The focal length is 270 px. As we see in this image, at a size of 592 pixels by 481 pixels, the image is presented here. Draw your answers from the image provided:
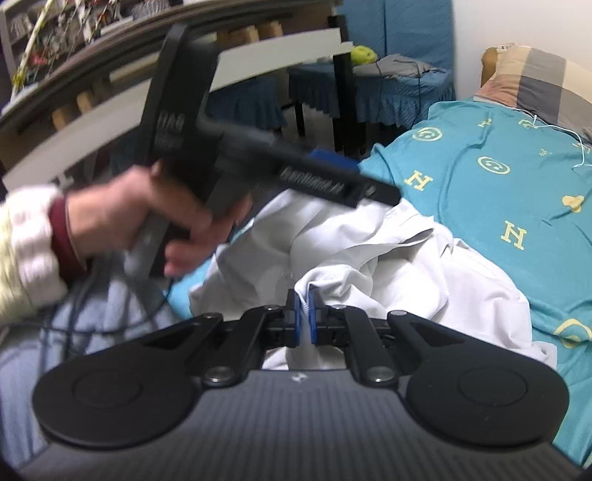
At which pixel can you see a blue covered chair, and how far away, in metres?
(373, 93), 1.027 metres

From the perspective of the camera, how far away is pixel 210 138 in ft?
0.485

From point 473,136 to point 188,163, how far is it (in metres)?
0.655

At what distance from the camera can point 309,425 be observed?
1.64 inches

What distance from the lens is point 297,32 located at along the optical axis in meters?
0.683

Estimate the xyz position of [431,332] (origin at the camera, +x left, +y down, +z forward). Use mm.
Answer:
(-41, 32, 74)

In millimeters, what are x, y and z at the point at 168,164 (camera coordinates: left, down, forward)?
(89, -43, 168)

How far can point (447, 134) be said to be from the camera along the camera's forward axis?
0.572 m

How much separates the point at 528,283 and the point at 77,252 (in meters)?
0.523

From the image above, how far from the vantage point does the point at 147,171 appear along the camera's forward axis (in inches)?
6.64

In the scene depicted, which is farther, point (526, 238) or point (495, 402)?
point (526, 238)

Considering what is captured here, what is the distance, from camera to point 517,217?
35.1cm

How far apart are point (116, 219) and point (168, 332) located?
0.154m

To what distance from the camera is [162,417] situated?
0.128ft

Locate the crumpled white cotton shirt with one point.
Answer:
[414,274]

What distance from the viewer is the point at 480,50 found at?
0.875 metres

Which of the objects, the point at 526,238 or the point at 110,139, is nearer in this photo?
the point at 526,238

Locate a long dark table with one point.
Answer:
[154,70]

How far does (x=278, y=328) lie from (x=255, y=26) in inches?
30.55

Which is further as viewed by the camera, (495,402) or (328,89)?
(328,89)
